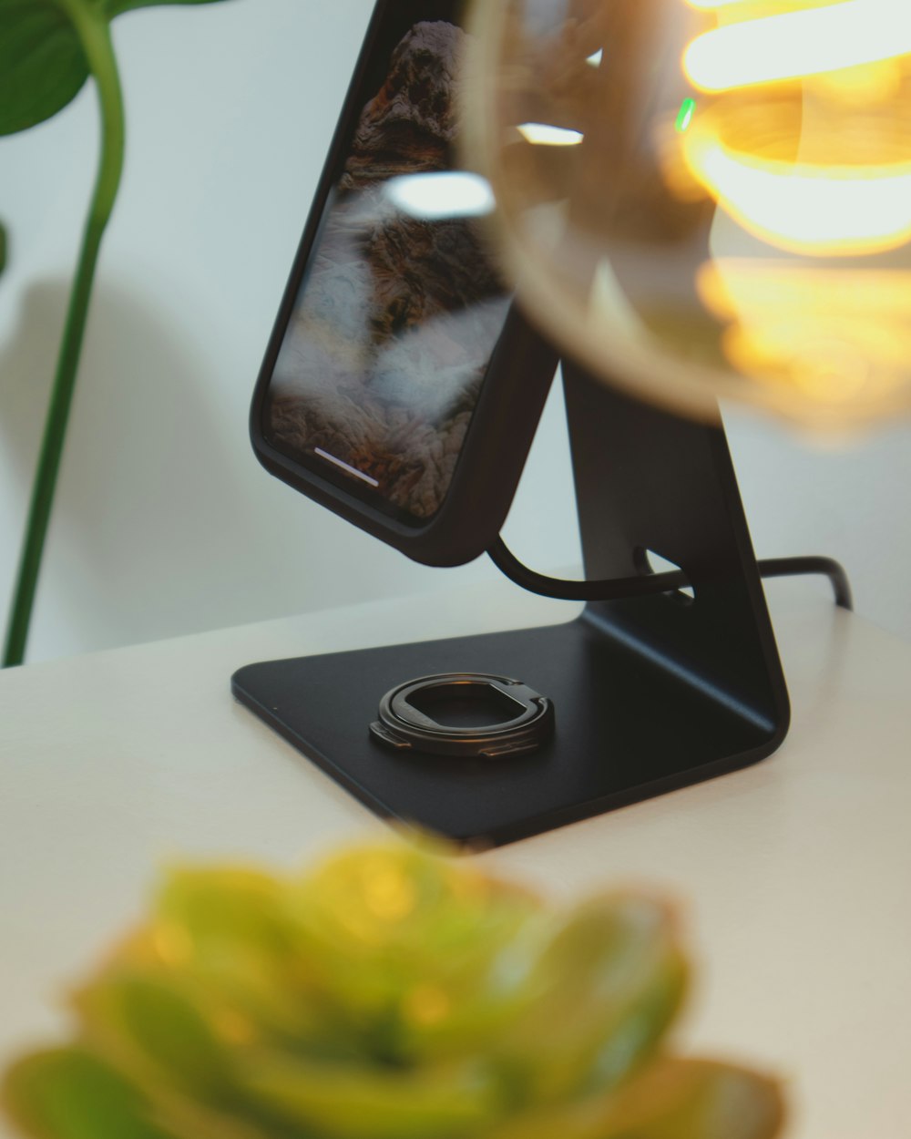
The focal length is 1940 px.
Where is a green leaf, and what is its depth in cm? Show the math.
Position in the image: (597, 999)
Endpoints: (528, 1099), (660, 906)
Size in pixels = √((660 − 528)² + (1099 − 906)²) = 234 px
Physical size ≈ 3.0 cm
Distance = focal length × physical size ÷ size in pixels = 1940 × 3.0 ÷ 234 = 24.9 cm
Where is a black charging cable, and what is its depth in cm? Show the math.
Position in the image: (655, 581)
Endpoints: (495, 564), (846, 578)
Size in pixels = √((846 − 495)² + (578 − 564)²) = 351 px
Physical size ≈ 9.1 cm
Distance = focal length × physical size ÷ size in pixels = 1940 × 9.1 ÷ 351 = 50.3 cm
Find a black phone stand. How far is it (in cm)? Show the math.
Position in the image: (592, 663)
Endpoints: (355, 795), (747, 540)
Size in pixels = √((747 − 355)² + (795 − 540)²) = 468 px
Physical size ≈ 11.9 cm
Distance = focal length × physical size ÷ size in pixels = 1940 × 11.9 ÷ 468 = 49.3 cm
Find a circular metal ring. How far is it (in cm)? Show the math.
Position in the image: (465, 713)
Endpoints: (379, 715), (552, 715)
Size in pixels = 552 − 379 = 173 px
Physical size ≈ 4.4 cm
Distance = focal length × physical size ÷ size in pixels = 1940 × 4.4 ÷ 173 = 49.3 cm
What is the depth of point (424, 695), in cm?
49.9
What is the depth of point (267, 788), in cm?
46.4
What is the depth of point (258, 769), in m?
0.472
